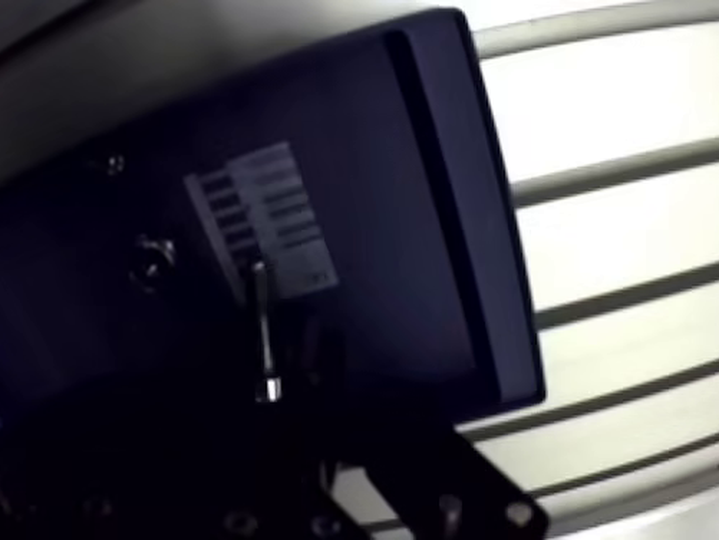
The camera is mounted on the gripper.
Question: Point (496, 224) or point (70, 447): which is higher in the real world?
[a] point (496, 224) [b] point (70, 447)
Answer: [b] point (70, 447)

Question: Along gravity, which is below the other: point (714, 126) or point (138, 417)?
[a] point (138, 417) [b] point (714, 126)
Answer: [b] point (714, 126)

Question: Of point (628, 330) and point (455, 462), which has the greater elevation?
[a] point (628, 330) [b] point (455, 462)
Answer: [b] point (455, 462)

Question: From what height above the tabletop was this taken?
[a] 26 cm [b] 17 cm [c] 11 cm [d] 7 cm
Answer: [b] 17 cm

